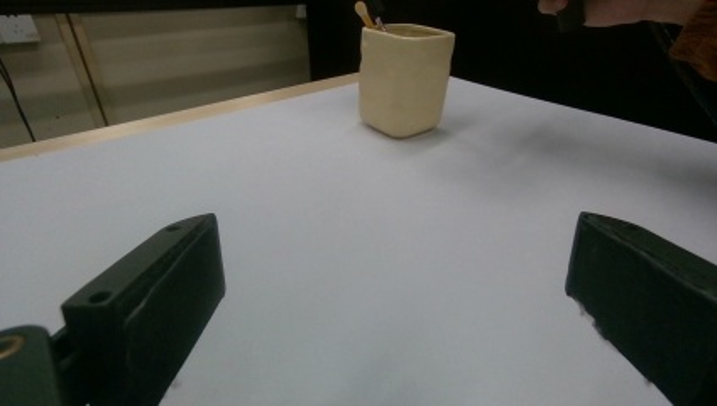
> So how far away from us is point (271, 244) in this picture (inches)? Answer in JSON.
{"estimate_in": 10.3}
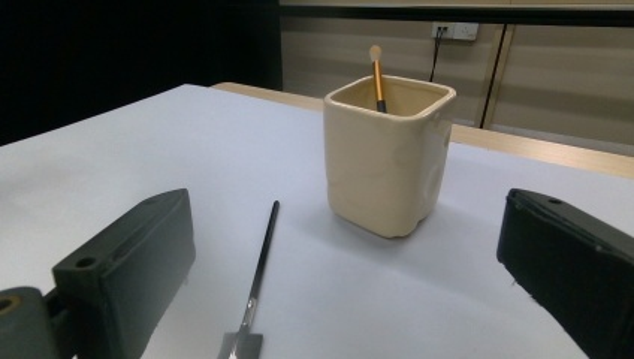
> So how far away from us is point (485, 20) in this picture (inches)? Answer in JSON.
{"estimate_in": 36.3}
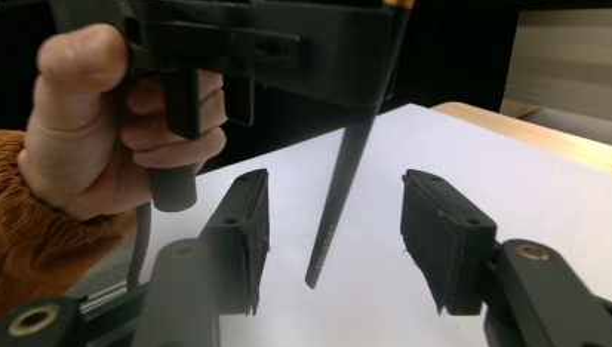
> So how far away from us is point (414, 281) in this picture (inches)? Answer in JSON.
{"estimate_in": 10.7}
